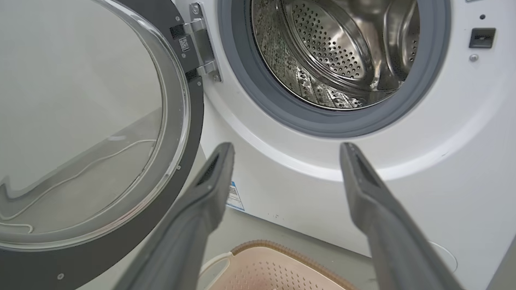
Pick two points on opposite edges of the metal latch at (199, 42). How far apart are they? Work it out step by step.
Real size ~ 12.1 cm
Edge pixels: (189, 5), (208, 74)
Apparent size = sqrt((208 - 189)**2 + (74 - 5)**2) = 72 px
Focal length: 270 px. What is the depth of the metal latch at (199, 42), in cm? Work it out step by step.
Distance = focal length * real size / apparent size = 270 * 12.1 / 72 = 45.4 cm
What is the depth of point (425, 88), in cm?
35.2
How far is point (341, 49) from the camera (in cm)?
76.2
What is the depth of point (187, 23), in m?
0.479
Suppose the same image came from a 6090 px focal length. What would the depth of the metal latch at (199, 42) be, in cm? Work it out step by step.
Distance = focal length * real size / apparent size = 6090 * 12.1 / 72 = 1023.5 cm
